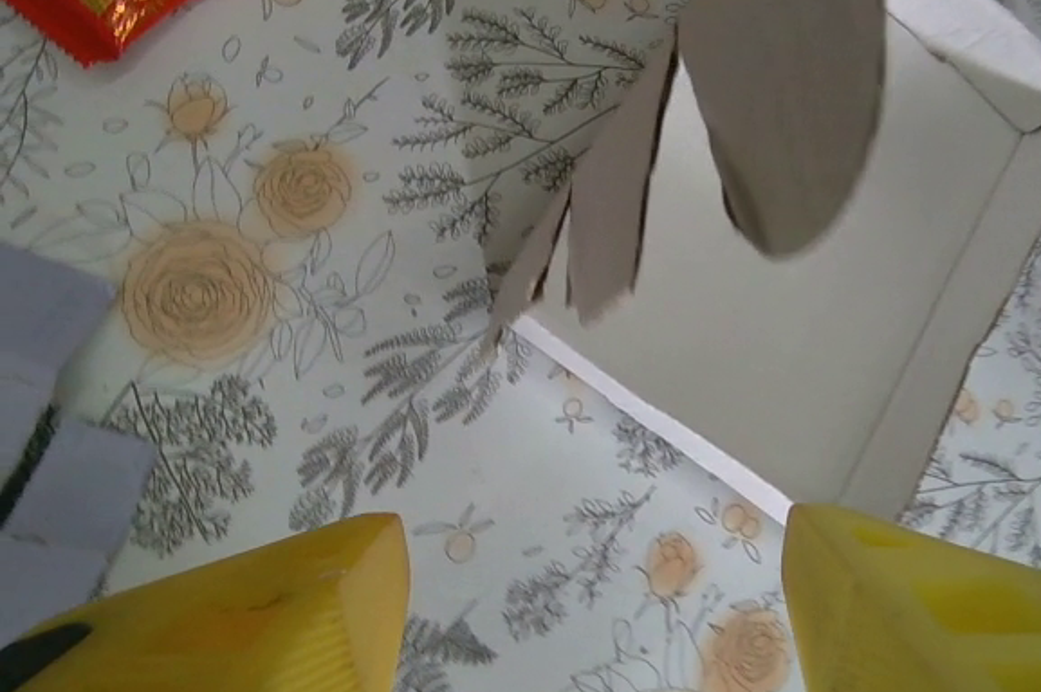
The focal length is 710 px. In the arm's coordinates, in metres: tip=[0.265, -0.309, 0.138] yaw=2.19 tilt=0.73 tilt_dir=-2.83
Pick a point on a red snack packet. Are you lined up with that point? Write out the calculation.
Red snack packet: at (94, 2)
Where the gripper would land if lowered vertically: (487, 499)
Gap right in the image ≈ -0.114 m
Gap up in the image ≈ 0.134 m
Image right, in the arm's axes = (cos(yaw), sin(yaw)) = (cos(2.19), sin(2.19)) = (-0.580, 0.814)
Image up, in the arm's axes = (-sin(yaw), cos(yaw)) = (-0.814, -0.580)
Move = gap right × image right + gap up × image up = -0.114 × (-0.580, 0.814) + 0.134 × (-0.814, -0.580) = (-0.043, -0.171) m
New position = tip + move = (0.265, -0.309) + (-0.043, -0.171) = (0.222, -0.480) m
Distance to move = √((-0.043)² + (-0.171)²) = 0.176 m
Lined up (within 0.02 m)? 0.176 ≥ 0.02, so no
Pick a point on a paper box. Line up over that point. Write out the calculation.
Paper box: at (803, 372)
Where the gripper would land if lowered vertically: (487, 499)
Gap right in the image ≈ 0.108 m
Gap up in the image ≈ 0.040 m
Image right, in the arm's axes = (cos(yaw), sin(yaw)) = (cos(2.19), sin(2.19)) = (-0.580, 0.814)
Image up, in the arm's axes = (-sin(yaw), cos(yaw)) = (-0.814, -0.580)
Move = gap right × image right + gap up × image up = 0.108 × (-0.580, 0.814) + 0.040 × (-0.814, -0.580) = (-0.095, 0.065) m
New position = tip + move = (0.265, -0.309) + (-0.095, 0.065) = (0.170, -0.244) m
Distance to move = √((-0.095)² + 0.065²) = 0.115 m
Lined up before the move (within 0.02 m)? 0.115 ≥ 0.02, so no
